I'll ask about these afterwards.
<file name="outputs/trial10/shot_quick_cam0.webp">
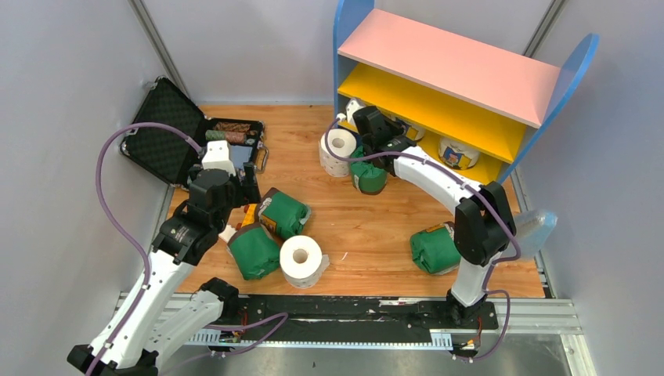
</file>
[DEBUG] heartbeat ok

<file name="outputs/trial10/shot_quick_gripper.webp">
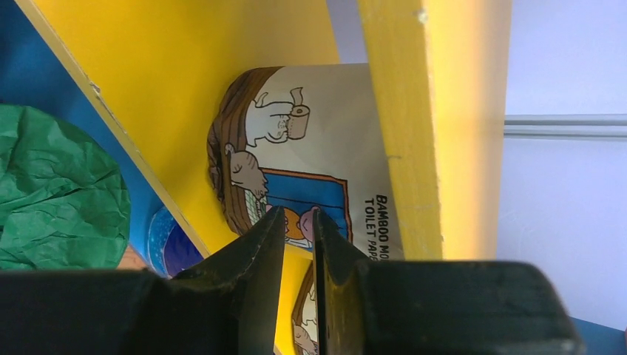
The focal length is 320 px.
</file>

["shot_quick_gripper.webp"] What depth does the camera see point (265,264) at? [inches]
3.9
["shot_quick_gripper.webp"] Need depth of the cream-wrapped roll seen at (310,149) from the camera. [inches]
5.6
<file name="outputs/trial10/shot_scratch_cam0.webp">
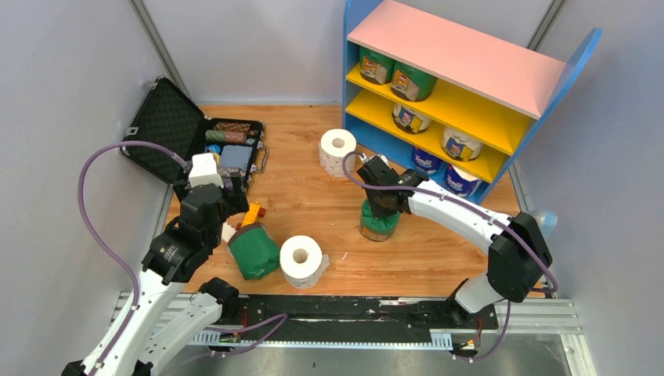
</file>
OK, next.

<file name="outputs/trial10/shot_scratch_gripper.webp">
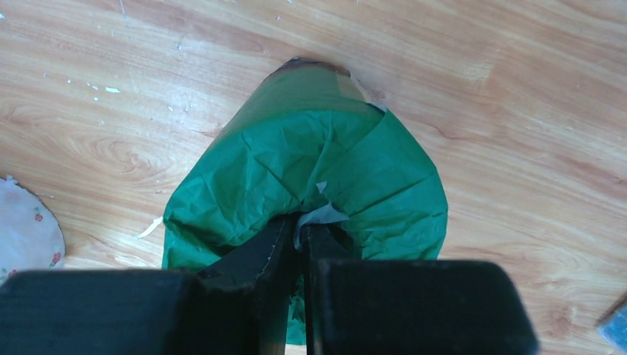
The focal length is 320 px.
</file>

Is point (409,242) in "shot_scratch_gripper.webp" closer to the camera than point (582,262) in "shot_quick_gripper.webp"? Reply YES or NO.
YES.
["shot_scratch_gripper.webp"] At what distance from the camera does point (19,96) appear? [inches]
8.1
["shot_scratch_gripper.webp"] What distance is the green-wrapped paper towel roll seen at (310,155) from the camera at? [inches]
4.2
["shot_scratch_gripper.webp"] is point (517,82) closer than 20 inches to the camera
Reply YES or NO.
YES.
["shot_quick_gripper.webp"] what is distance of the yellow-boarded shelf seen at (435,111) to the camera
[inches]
2.5
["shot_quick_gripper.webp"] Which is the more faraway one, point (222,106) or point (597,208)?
point (597,208)
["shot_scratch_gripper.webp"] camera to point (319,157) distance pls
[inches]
4.2
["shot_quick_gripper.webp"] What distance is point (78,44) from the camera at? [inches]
4.9
